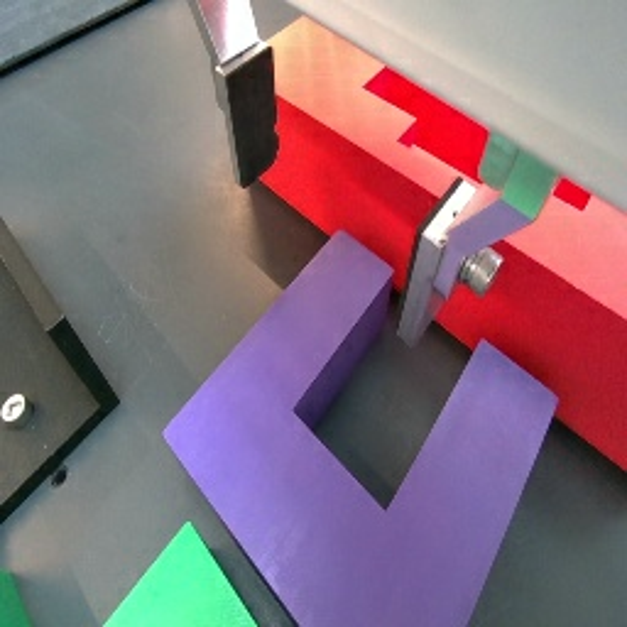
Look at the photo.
Is the distance from the camera to the point at [67, 397] smaller than the distance from the camera to the point at [18, 562]?
=> no
Looking at this photo, what's the depth of the fixture at pixel [37, 368] in centimeters?
=> Its depth is about 17.3 cm.
Say the depth of the point at [329, 216]. I need it in centimeters.
=> That's 20.2 cm.
So how much further back is the point at [33, 449] than the point at [317, 557], then in centimeters?
=> That's about 4.3 cm.
I'm checking: the point at [133, 285] further than 40 cm from the camera?
=> no
depth of the point at [312, 552]
I need it in centimeters.
=> Somewhere near 11.3 cm.
What's the distance between the fixture at pixel [37, 368] and the point at [18, 562] in centimeters?
=> 6.2 cm or so.
